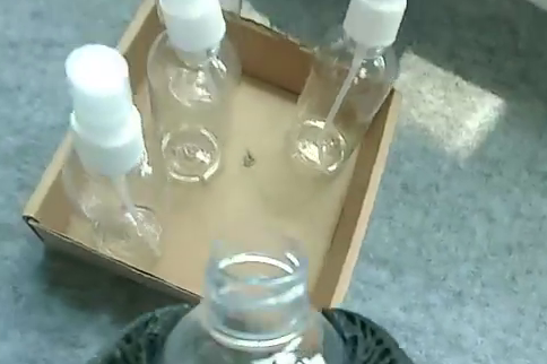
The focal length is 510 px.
Q1. In a pixel editor, which arrow, left or right, would you hold to drag a marker placed on the bottle seen at (x=193, y=66) over to the white spray top fitted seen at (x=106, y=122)?
A1. Left

Q2. If this photo were mirrored left-to-right, would the white spray top fitted then appear to the right of the bottle seen at (x=193, y=66)?
A2. Yes

